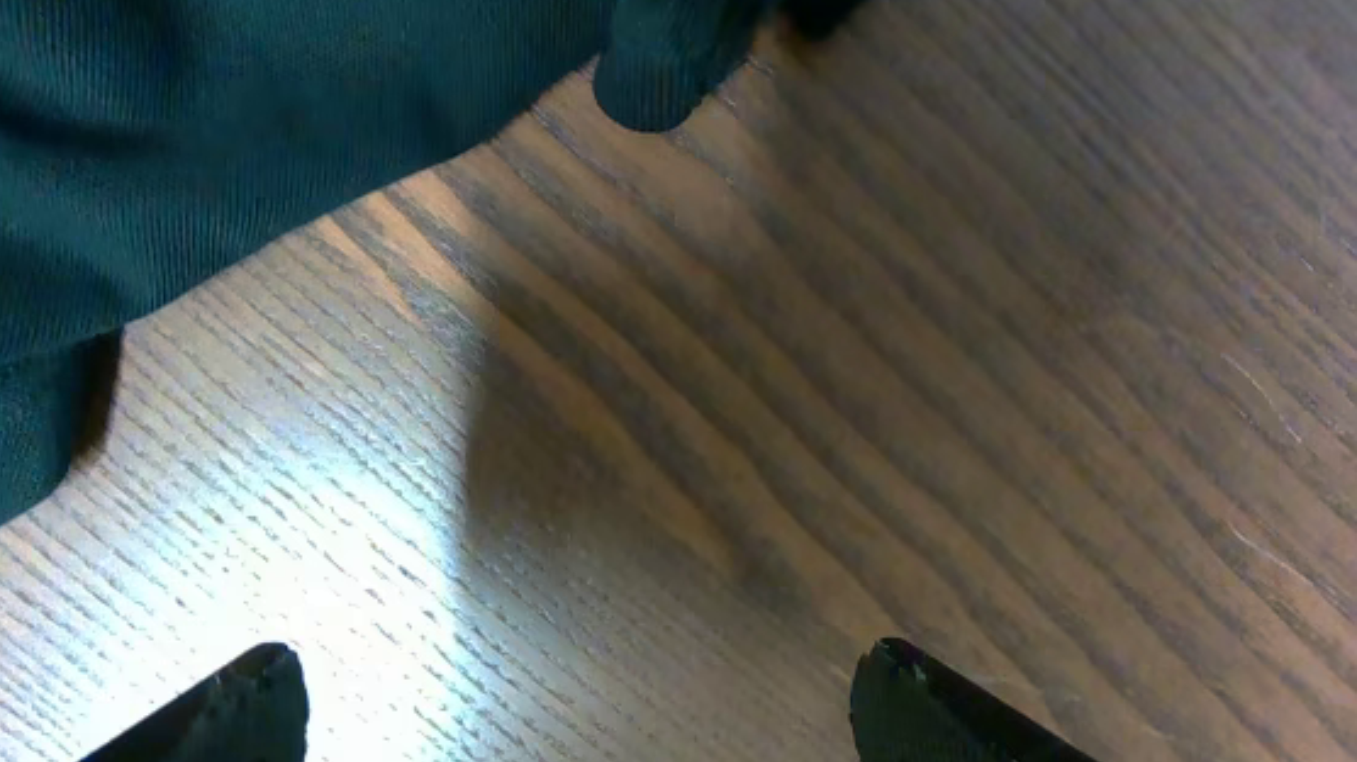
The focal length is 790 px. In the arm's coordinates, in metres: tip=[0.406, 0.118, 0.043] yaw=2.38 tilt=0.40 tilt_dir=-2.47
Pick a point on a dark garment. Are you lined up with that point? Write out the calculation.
Dark garment: pixel (81, 122)
Spot straight below the gripper: (562, 567)
Gap right in the picture ≈ -0.075 m
Gap up in the picture ≈ 0.074 m
Picture right, in the arm's axes = (cos(yaw), sin(yaw)) = (cos(2.38), sin(2.38)) = (-0.724, 0.690)
Picture up, in the arm's axes = (-sin(yaw), cos(yaw)) = (-0.690, -0.724)
Move = gap right * picture right + gap up * picture up = -0.075 * (-0.724, 0.690) + 0.074 * (-0.690, -0.724) = (0.003, -0.105) m
Goal = tip + move = (0.406, 0.118) + (0.003, -0.105) = (0.409, 0.013) m
Length of the move = sqrt(0.003^2 + (-0.105)^2) = 0.105 m
Lined up (within 0.02 m)? 0.105 >= 0.02, so no
